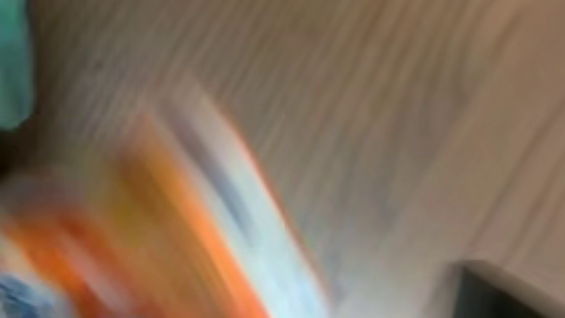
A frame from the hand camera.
Depth estimate for the surface at (464, 131), please. 28.3cm
Is the surface at (404, 171) at less than 10cm from the camera? (yes/no) no
I want to know how far the surface at (1, 40) is from the surface at (352, 171). 14.9cm
The surface at (1, 40) is how far from the camera? 13.0cm
Tell me the distance from the viewpoint to the surface at (499, 38). 27.9cm
Check: the surface at (364, 200) nearer than 10cm to camera? (yes/no) no
Does the camera see the surface at (352, 171) at a greater distance than the surface at (82, 30)? (yes/no) yes
Let me check the distance from the surface at (499, 38) to the surface at (82, 30). 17.4cm
